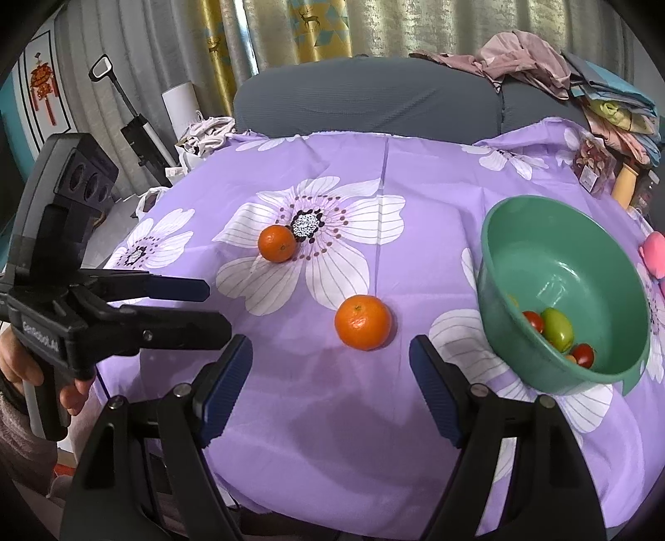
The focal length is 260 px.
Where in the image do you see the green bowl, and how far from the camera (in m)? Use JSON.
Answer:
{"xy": [523, 216], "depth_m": 0.216}

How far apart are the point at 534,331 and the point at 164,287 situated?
26.0cm

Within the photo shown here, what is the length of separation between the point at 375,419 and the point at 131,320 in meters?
0.160

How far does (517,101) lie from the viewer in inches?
15.53

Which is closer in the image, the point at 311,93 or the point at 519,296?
the point at 519,296

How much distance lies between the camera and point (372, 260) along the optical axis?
0.874ft

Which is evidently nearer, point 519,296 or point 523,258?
point 519,296

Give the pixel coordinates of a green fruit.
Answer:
[557,328]

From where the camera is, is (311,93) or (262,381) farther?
(311,93)

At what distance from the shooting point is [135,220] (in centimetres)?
133.4

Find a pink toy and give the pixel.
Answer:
(653, 254)

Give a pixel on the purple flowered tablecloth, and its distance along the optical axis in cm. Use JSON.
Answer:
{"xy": [415, 174], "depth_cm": 38.9}

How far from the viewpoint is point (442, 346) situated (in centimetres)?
17.8

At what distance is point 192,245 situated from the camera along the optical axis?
327 mm

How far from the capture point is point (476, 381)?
14.6 cm

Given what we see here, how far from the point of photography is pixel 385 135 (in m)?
0.562

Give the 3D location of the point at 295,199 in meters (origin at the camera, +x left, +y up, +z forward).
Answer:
(0.052, 0.097, 0.330)

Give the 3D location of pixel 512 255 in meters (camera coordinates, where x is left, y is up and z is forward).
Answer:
(-0.200, 0.019, 0.235)

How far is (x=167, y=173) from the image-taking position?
0.858m

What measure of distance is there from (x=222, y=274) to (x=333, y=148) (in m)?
0.369

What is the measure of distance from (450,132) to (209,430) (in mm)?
680
